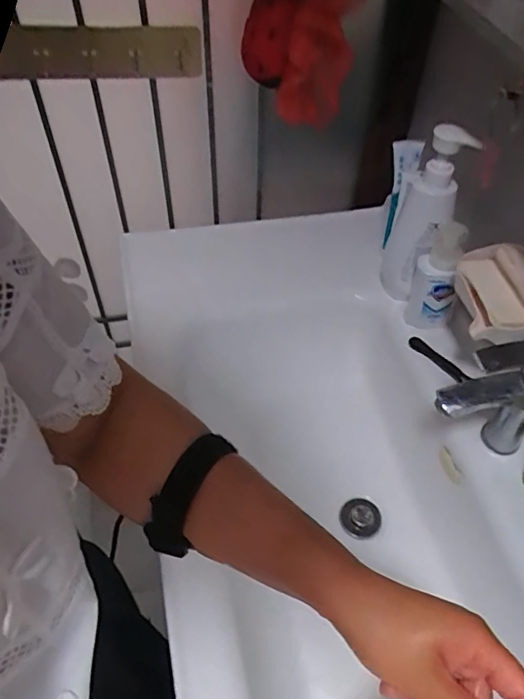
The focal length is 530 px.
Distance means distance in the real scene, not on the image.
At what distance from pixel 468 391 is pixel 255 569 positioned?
0.327 meters

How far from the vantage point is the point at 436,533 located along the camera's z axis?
0.648m

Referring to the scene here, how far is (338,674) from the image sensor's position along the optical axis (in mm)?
532

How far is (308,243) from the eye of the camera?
0.932m

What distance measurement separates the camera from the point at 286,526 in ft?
1.089

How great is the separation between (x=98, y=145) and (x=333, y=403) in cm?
51.3

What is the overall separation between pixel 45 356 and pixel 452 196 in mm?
558

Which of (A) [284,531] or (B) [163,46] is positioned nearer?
(A) [284,531]

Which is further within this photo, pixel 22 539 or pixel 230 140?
pixel 230 140

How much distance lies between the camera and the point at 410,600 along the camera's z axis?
29.6 centimetres

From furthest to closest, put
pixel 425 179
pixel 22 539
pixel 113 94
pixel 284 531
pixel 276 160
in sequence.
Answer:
pixel 276 160, pixel 113 94, pixel 425 179, pixel 284 531, pixel 22 539

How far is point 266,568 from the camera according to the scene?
0.324m

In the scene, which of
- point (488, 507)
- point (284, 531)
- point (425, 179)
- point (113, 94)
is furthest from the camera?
point (113, 94)

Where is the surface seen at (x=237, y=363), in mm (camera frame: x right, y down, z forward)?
(-40, 26, 909)

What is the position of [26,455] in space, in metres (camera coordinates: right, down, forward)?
(-0.119, 0.054, 0.273)

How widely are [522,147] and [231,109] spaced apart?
0.400 meters

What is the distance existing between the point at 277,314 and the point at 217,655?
0.557m

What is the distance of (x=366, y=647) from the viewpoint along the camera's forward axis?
291 millimetres

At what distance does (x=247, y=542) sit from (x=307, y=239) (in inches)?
27.16

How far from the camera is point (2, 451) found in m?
0.261

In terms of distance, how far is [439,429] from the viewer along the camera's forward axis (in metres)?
0.686

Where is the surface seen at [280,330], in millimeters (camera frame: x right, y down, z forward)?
(32, -31, 909)

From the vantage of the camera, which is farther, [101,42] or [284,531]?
[101,42]
